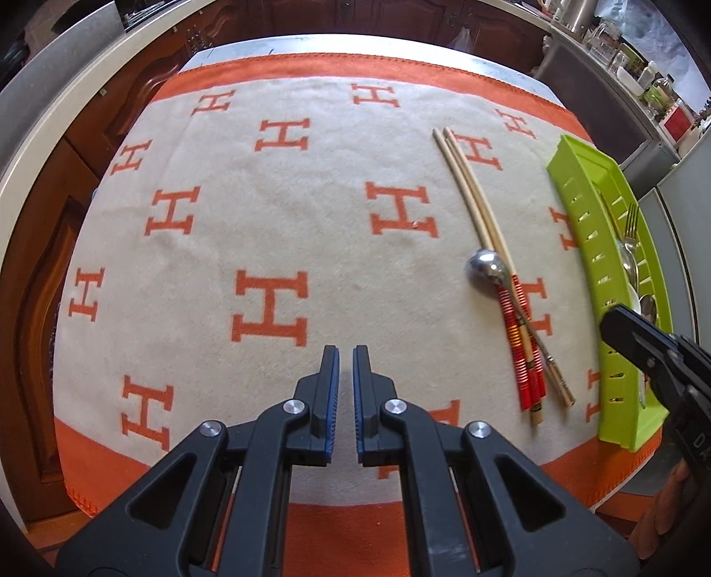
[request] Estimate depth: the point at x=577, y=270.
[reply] 180 millimetres
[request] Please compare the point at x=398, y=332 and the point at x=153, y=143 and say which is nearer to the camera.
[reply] The point at x=398, y=332
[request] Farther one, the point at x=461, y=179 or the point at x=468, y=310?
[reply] The point at x=461, y=179
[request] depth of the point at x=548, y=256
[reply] 183 millimetres
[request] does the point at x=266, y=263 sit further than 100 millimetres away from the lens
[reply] Yep
